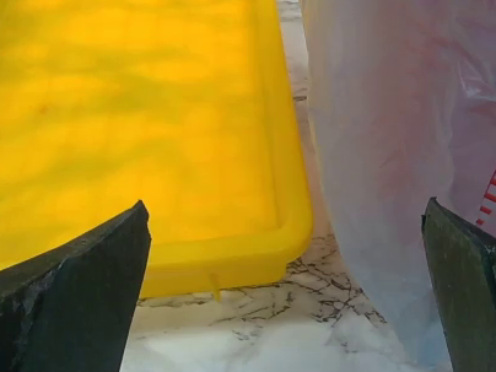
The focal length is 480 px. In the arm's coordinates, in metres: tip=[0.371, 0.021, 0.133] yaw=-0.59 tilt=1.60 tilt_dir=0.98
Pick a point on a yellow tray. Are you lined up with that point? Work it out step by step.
Yellow tray: pixel (97, 71)
Going straight down, the gripper lands at: (291, 358)
Offset right in the image ≈ -0.153 m
Offset up in the image ≈ 0.213 m
Image right, in the arm's axes = (cos(yaw), sin(yaw)) = (cos(-0.59), sin(-0.59)) = (0.831, -0.556)
Image up, in the arm's axes = (-sin(yaw), cos(yaw)) = (0.556, 0.831)
Move = offset right * image right + offset up * image up = -0.153 * (0.831, -0.556) + 0.213 * (0.556, 0.831) = (-0.009, 0.262) m
Target = tip + move = (0.371, 0.021) + (-0.009, 0.262) = (0.362, 0.283) m
Length of the move = sqrt((-0.009)^2 + 0.262^2) = 0.262 m
Lined up (within 0.02 m)? 0.262 >= 0.02, so no
